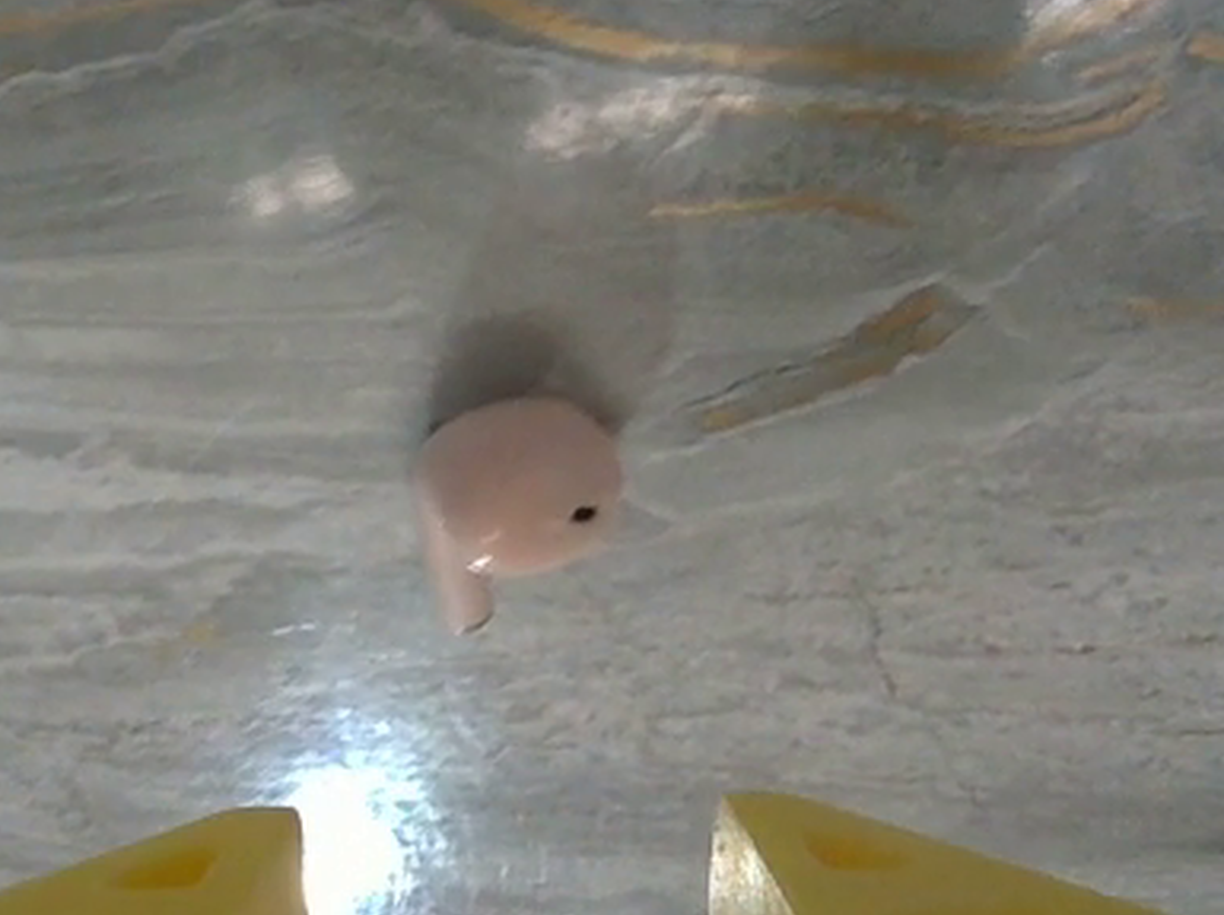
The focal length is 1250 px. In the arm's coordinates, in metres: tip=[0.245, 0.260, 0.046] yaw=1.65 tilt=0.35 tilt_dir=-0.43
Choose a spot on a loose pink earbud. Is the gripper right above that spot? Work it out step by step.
Loose pink earbud: pixel (510, 494)
Going straight down, the gripper lands at: (566, 523)
Gap right in the picture ≈ -0.004 m
Gap up in the picture ≈ 0.014 m
Picture right, in the arm's axes = (cos(yaw), sin(yaw)) = (cos(1.65), sin(1.65)) = (-0.079, 0.997)
Picture up, in the arm's axes = (-sin(yaw), cos(yaw)) = (-0.997, -0.079)
Move = gap right × picture right + gap up × picture up = -0.004 × (-0.079, 0.997) + 0.014 × (-0.997, -0.079) = (-0.014, -0.005) m
Target = tip + move = (0.245, 0.260) + (-0.014, -0.005) = (0.231, 0.255) m
Length of the move = √((-0.014)² + (-0.005)²) = 0.015 m
Lined up (within 0.02 m)? 0.015 < 0.02, so yes
